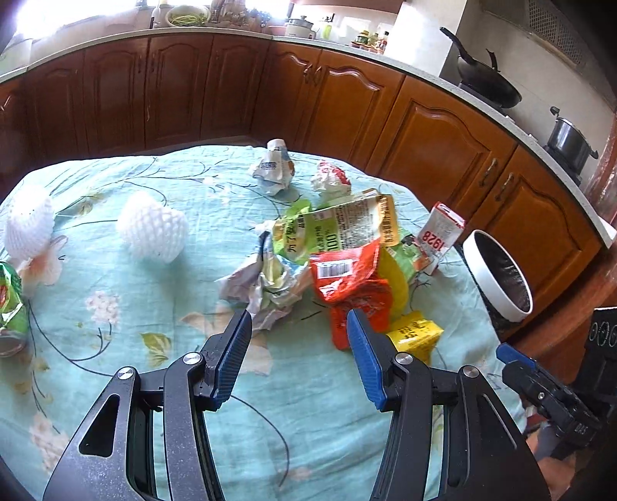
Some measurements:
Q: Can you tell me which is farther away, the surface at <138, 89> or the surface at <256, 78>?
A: the surface at <256, 78>
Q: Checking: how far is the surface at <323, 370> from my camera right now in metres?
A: around 0.172 m
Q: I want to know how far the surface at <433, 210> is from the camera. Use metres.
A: around 0.246 m
